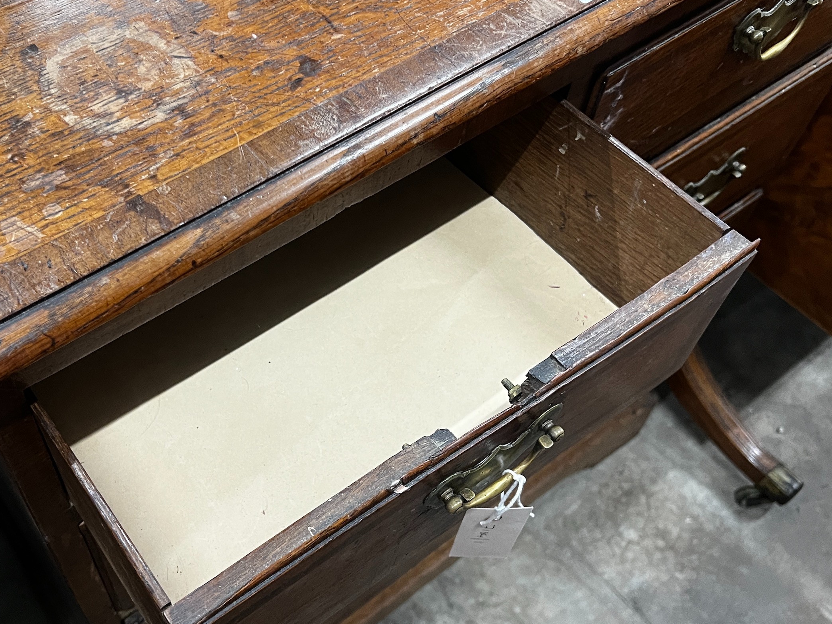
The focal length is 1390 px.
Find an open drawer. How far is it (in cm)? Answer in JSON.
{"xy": [377, 384], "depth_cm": 79.9}
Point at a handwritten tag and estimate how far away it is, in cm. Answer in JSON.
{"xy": [489, 532], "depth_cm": 79.5}
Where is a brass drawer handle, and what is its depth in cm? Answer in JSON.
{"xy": [498, 466], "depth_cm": 73.6}
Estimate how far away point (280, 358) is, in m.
0.81
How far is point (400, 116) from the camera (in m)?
0.69
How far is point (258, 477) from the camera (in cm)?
76.3
